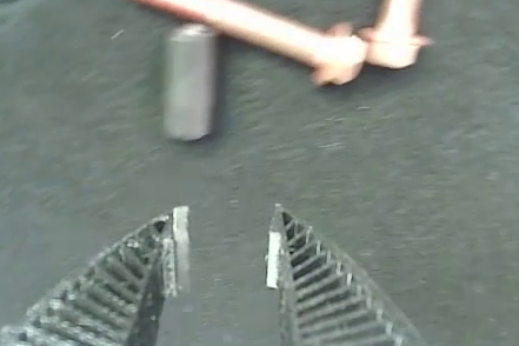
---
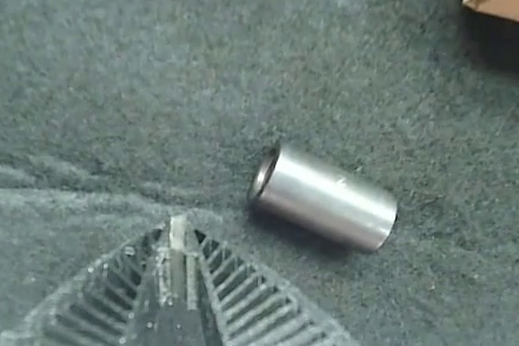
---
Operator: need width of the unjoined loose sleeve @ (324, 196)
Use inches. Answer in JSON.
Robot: {"result_in": 0.7}
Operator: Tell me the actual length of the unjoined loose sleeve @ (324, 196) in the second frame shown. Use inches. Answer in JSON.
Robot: {"result_in": 1.4}
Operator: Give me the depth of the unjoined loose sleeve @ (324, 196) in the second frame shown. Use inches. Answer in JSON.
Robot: {"result_in": 5.0}
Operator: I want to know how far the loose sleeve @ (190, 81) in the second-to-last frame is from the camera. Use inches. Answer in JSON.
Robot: {"result_in": 6.6}
